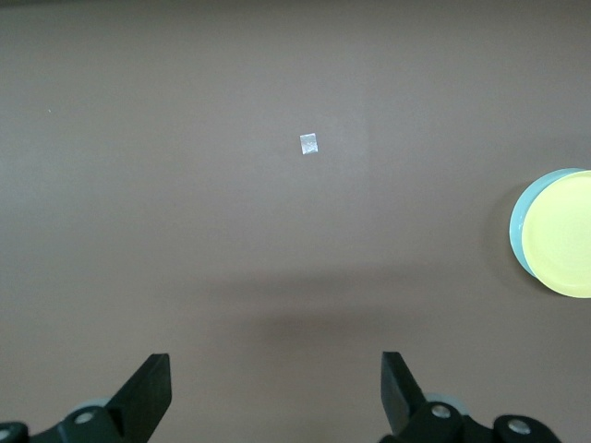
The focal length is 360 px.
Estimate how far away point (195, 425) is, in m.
0.603
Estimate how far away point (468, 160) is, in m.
0.543
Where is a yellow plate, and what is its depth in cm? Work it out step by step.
Pixel: (557, 223)
Opposite edges: (556, 181), (556, 291)
Apparent size = 291 − 181 = 110 px
Actual size ≈ 16.4 cm
Depth = focal length × actual size ÷ apparent size = 360 × 16.4 ÷ 110 = 53.7 cm
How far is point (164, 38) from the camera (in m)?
0.553
